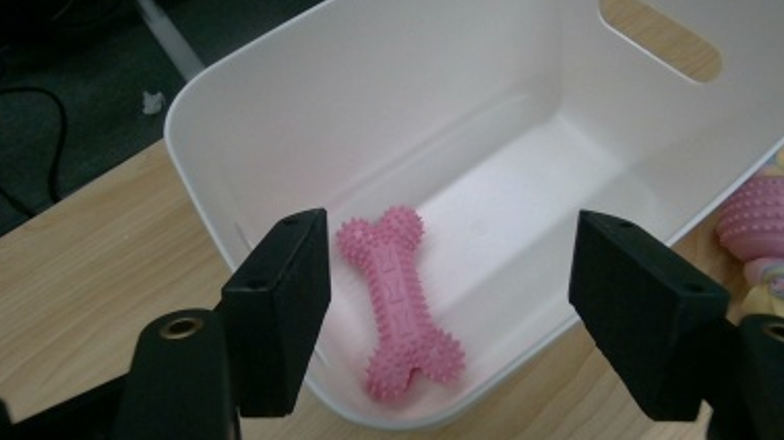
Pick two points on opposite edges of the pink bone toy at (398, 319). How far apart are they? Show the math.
Real span ≈ 10.2 cm
Opposite edges: (367, 220), (417, 378)
Span in the image = √((417 - 367)² + (378 - 220)²) = 166 px
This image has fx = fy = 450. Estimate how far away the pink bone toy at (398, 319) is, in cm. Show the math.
Depth = focal length × real span / span in the image = 450 × 10.2 / 166 = 27.7 cm
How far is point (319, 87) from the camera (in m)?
0.249
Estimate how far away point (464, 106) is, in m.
0.342
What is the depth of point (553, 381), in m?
0.270
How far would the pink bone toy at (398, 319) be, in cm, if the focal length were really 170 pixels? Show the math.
Depth = focal length × real span / span in the image = 170 × 10.2 / 166 = 10.4 cm
